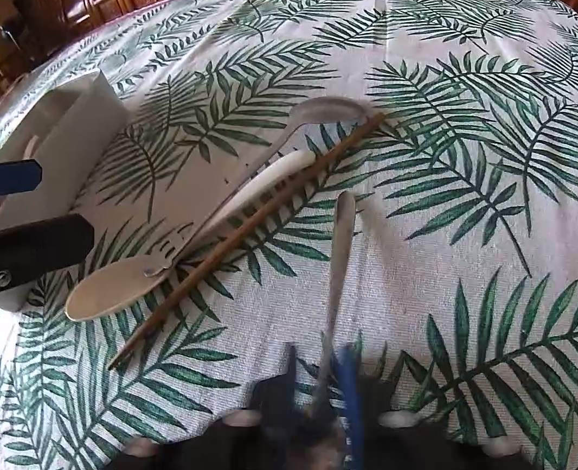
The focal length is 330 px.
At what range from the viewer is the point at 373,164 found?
17.3 cm

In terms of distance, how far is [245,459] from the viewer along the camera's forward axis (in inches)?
2.48

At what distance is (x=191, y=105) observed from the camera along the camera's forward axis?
0.249m

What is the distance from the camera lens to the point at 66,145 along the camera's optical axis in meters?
0.209

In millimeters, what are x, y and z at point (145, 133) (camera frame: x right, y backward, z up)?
(-116, -245, 84)

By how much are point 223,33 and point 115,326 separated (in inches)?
12.81

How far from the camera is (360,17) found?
0.287 m

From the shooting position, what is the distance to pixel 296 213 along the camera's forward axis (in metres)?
0.166

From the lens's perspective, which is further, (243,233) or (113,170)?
(113,170)

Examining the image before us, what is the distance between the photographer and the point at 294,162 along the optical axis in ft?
0.570

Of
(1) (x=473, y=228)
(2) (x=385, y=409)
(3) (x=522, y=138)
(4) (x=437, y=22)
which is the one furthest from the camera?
(4) (x=437, y=22)

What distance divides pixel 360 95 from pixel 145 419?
22.7 cm

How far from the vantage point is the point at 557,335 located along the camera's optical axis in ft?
0.343

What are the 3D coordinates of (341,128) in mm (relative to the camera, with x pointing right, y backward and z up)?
(30, -194, 65)

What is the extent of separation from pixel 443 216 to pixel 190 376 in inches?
5.46

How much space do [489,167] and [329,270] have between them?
0.107m

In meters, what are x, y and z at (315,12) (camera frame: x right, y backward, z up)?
(0.023, -0.312, 0.249)

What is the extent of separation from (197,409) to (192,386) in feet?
0.035

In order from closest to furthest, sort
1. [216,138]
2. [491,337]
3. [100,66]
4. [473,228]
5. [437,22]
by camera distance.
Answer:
[491,337] < [473,228] < [216,138] < [437,22] < [100,66]

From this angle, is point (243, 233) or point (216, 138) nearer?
point (243, 233)

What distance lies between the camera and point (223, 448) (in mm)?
64

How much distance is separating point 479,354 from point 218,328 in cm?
11.2

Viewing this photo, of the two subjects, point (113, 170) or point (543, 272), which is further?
point (113, 170)
